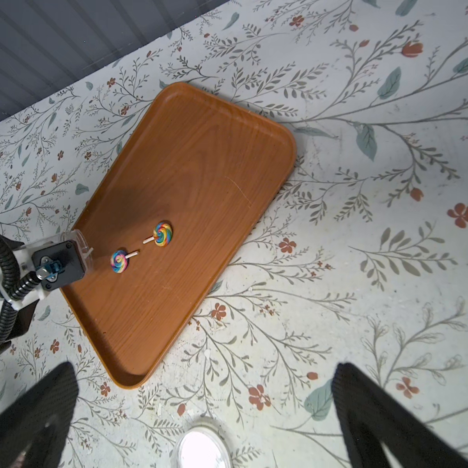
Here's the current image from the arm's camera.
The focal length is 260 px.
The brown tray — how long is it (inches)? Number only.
12.1

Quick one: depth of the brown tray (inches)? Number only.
12.1

